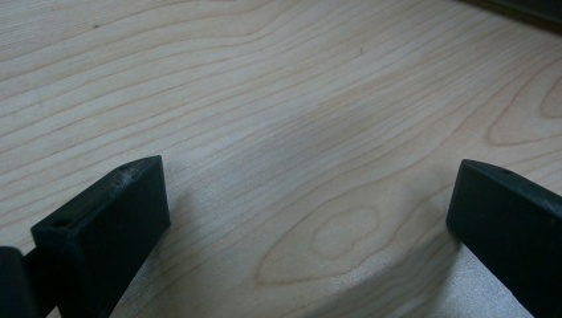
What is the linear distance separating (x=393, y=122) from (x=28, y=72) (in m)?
0.153

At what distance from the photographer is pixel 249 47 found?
0.421ft

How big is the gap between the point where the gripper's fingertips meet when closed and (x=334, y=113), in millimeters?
28

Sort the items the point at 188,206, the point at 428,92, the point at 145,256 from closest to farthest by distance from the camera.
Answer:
the point at 145,256, the point at 188,206, the point at 428,92

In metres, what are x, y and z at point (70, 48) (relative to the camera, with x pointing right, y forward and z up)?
(-0.094, 0.127, 0.049)

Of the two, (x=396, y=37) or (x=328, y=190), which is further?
(x=396, y=37)

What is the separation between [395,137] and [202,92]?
3.11 inches

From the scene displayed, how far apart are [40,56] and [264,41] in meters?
0.098

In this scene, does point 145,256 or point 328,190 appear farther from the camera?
point 328,190

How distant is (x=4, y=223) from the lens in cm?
9.5

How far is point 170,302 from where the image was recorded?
0.086m

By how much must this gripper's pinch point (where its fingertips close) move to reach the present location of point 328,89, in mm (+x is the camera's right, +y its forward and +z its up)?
(10, 6, 36)

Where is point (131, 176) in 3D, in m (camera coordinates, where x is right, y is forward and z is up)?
(-0.037, 0.070, -0.004)

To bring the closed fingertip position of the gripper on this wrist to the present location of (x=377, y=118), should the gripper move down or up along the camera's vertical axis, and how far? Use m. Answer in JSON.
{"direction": "up", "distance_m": 0.024}

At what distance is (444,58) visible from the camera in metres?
0.126

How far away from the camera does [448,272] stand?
0.090 metres

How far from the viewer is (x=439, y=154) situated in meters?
0.107

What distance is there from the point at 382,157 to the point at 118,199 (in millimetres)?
86

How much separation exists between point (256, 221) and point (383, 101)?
0.070 metres

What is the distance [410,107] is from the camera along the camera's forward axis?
0.116m

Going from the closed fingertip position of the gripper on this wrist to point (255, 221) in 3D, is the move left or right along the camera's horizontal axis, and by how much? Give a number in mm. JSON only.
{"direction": "left", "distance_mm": 18}

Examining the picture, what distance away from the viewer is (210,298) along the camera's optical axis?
0.284 ft

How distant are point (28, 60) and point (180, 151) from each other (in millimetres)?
85

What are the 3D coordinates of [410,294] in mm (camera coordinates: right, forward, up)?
(39, 87, -41)

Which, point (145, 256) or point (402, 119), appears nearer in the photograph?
point (145, 256)

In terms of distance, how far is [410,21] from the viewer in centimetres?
13.6

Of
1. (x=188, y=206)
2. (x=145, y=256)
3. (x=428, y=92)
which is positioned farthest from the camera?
(x=428, y=92)
